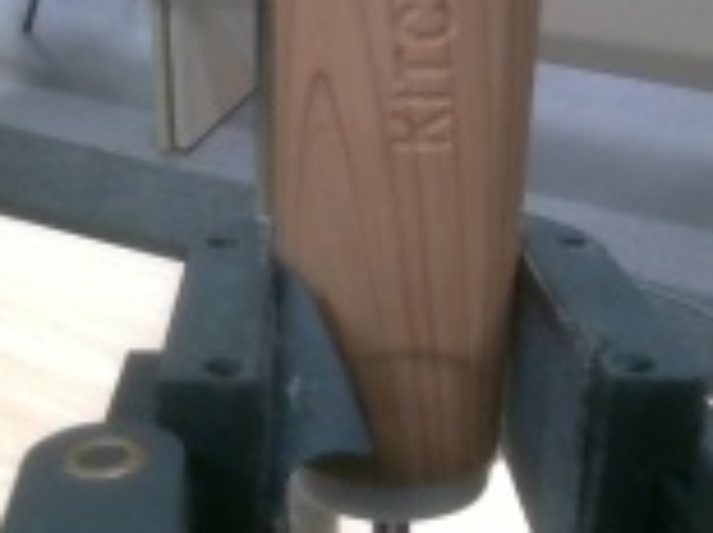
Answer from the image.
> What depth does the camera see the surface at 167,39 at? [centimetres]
Roughly 173.7 cm from the viewpoint.
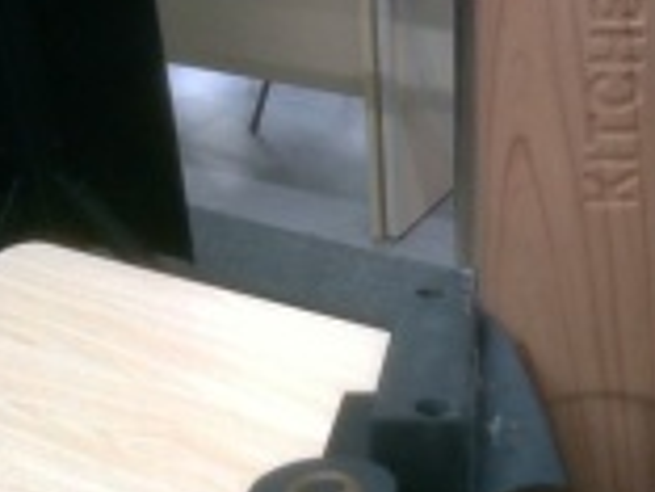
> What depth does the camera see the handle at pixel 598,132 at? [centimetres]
Roughly 8.4 cm from the viewpoint.
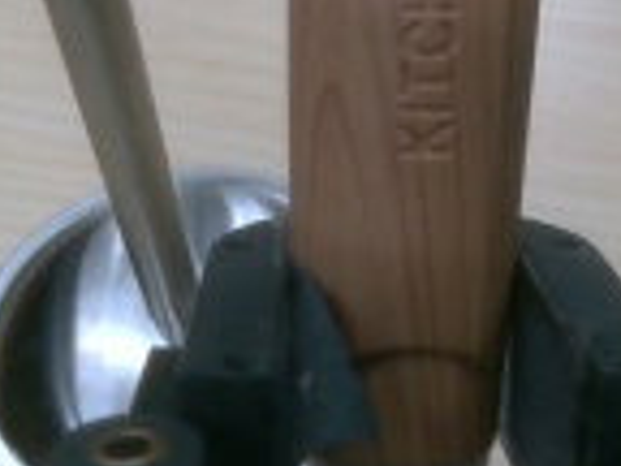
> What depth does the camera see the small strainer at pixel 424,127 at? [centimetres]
Roughly 8.6 cm from the viewpoint.
